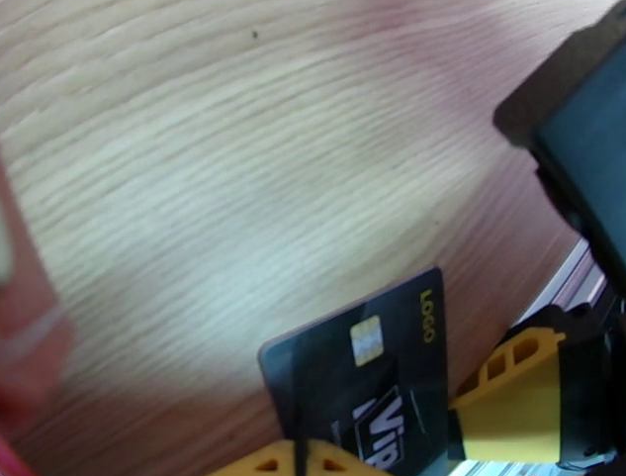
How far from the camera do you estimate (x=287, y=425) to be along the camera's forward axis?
0.291 ft

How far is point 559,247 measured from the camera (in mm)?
148

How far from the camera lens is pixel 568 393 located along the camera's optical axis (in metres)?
0.11

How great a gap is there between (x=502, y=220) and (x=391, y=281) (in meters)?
0.05

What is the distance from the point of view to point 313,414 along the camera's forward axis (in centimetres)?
9.2

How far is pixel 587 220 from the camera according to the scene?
0.06 metres

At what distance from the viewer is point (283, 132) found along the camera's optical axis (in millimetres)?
79

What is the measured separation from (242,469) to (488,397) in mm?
82

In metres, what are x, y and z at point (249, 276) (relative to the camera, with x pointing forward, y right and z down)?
(0.080, -0.012, 0.007)

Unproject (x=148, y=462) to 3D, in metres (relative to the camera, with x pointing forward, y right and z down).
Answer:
(0.073, -0.034, 0.047)

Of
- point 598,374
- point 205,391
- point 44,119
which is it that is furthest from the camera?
point 598,374

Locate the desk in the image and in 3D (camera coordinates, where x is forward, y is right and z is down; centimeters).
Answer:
[239, 93], at (7.3, -1.3, -2.7)

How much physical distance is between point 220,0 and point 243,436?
9.0cm

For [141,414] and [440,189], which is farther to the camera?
[440,189]

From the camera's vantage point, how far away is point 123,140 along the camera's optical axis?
64 millimetres

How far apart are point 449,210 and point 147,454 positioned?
0.307 ft

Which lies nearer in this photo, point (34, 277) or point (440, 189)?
point (34, 277)

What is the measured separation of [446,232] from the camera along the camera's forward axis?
4.22 inches
